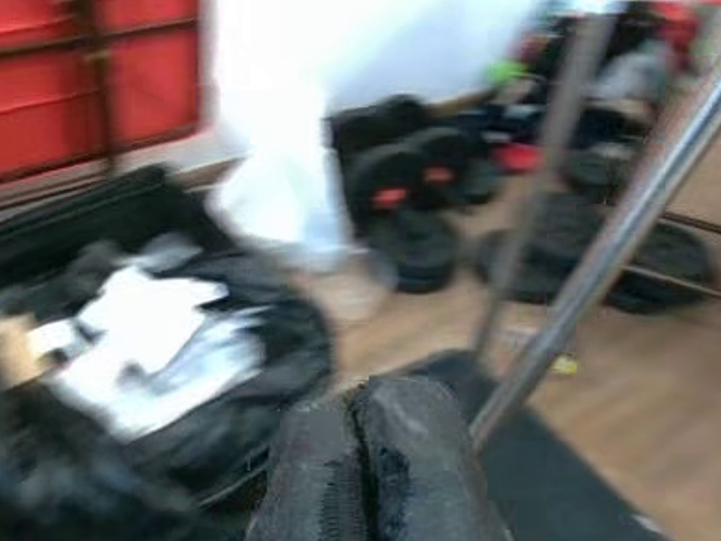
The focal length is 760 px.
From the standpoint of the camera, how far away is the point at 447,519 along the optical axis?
69 mm

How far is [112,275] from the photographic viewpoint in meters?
1.033

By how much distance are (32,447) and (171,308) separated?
0.267m

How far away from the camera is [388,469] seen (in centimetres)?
7.6

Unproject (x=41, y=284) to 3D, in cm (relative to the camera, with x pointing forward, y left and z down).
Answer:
(100.2, 43.9, 1.9)

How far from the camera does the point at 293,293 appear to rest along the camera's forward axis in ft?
3.455

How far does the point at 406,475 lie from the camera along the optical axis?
2.91 inches

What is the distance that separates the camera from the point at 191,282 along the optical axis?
104.8cm

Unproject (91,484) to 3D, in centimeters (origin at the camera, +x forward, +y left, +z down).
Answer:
(80.4, 29.8, 23.8)

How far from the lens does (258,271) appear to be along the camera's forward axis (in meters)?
1.062

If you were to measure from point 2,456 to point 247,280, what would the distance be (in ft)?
1.310

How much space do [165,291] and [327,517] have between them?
993mm

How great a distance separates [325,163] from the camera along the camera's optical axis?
1378mm

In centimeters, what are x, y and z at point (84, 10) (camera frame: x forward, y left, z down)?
(111.0, 41.7, -39.3)

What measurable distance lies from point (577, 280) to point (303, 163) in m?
1.000

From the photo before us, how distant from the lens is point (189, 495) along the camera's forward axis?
887mm
